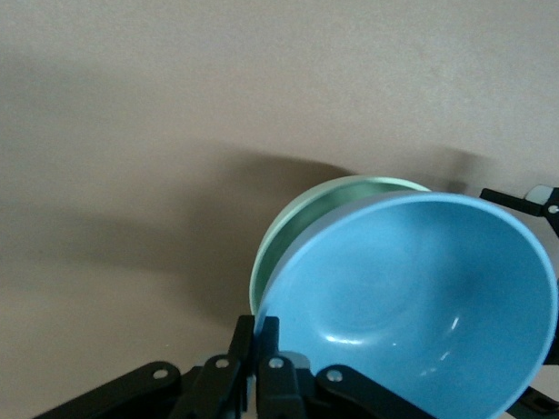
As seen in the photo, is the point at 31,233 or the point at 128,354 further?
the point at 128,354

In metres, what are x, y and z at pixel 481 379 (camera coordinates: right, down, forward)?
(0.095, 0.080, 0.162)

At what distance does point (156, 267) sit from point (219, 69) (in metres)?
0.14

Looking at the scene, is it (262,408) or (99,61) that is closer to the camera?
(262,408)

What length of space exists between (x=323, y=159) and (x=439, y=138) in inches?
3.19

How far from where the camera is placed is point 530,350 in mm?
147

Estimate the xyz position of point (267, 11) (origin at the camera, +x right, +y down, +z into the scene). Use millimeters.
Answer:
(-7, -111, 199)

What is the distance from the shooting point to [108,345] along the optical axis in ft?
0.85

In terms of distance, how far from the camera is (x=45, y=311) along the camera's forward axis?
242 millimetres

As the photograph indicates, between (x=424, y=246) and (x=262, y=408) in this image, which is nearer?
(x=262, y=408)

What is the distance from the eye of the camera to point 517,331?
6.02 inches

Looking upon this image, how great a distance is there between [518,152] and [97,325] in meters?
0.33

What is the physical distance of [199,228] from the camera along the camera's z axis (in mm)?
237

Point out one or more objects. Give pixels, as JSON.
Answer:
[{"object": "green bowl", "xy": [299, 226]}]

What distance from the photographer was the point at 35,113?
20.0 centimetres

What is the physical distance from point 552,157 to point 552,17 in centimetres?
9.3

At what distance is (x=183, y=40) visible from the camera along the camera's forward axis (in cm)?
19.8

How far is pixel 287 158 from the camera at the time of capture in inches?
9.00
